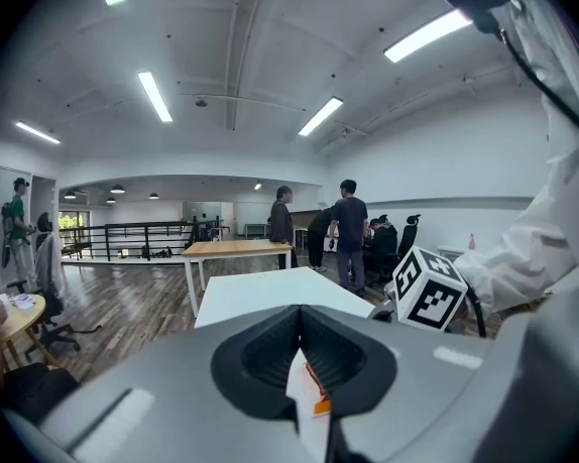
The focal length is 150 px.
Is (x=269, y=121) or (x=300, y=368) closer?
(x=300, y=368)

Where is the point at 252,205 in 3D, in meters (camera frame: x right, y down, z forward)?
(-1.178, -0.839, 4.755)

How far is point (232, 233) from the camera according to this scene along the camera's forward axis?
4.876m

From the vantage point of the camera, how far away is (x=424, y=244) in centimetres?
185.7

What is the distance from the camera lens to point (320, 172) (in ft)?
12.708

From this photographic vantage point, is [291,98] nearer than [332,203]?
Yes

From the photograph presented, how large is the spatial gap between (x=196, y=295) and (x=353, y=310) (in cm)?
208.9

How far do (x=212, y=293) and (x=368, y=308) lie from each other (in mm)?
641

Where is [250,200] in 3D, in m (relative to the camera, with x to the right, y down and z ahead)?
(-1.241, -0.998, 4.728)

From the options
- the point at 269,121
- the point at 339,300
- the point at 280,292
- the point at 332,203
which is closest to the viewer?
the point at 339,300

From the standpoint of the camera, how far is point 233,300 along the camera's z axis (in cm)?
57.4

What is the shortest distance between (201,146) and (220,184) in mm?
1726

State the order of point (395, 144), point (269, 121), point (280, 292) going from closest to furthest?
1. point (280, 292)
2. point (395, 144)
3. point (269, 121)

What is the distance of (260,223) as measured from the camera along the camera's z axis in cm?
490.2

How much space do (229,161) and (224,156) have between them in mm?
162

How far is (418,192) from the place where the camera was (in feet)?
6.123

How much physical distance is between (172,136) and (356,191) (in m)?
4.194

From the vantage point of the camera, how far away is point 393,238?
1.792 m

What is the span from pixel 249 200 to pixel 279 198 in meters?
2.948

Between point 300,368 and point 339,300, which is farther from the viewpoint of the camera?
point 339,300

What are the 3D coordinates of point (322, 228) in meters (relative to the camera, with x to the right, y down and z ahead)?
(0.589, -0.055, 2.680)

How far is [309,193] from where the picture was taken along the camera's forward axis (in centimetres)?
465.5

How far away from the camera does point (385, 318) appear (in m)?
0.198
